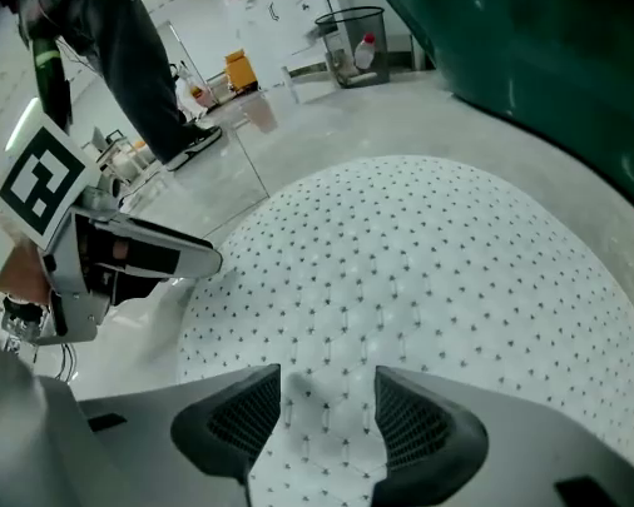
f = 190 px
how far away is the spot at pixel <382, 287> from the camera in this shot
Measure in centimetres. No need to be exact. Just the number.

12

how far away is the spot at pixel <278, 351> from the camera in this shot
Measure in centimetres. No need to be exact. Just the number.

12

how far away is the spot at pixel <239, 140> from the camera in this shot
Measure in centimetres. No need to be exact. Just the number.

50

